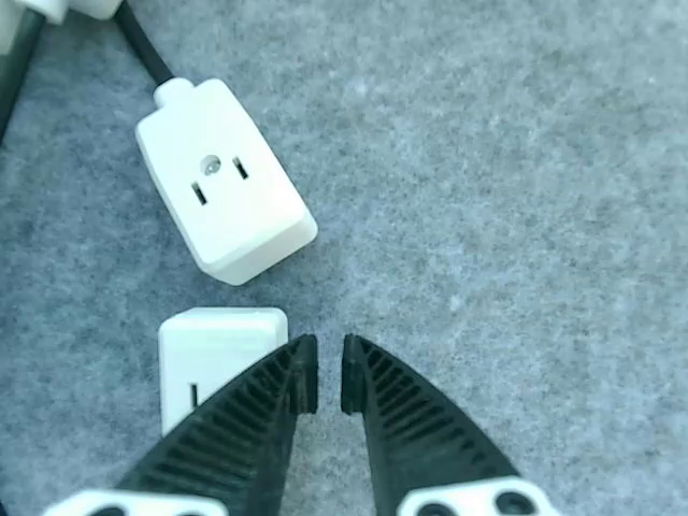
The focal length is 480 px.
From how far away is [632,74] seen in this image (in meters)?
0.150

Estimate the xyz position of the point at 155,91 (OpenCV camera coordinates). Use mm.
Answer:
(-58, -48, 139)

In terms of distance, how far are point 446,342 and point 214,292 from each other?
0.234ft

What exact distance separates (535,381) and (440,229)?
0.053 m

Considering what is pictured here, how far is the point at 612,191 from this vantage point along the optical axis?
148mm

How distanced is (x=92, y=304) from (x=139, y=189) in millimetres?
37

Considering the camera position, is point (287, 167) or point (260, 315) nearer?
point (260, 315)

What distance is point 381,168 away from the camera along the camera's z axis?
0.488 feet

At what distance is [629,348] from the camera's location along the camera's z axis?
0.474 ft

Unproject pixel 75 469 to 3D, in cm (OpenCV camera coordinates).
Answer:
(-8.3, 6.2, 14.3)

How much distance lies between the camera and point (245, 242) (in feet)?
0.401

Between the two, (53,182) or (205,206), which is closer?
(205,206)

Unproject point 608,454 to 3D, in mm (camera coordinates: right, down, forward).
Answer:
(74, 57, 143)

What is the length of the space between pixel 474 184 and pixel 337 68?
0.056 meters

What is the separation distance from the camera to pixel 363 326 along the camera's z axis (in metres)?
0.145

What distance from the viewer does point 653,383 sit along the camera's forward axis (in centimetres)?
14.4

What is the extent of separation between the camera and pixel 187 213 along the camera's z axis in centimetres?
12.4

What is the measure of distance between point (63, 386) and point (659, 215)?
186 mm

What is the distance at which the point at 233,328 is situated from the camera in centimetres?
12.3
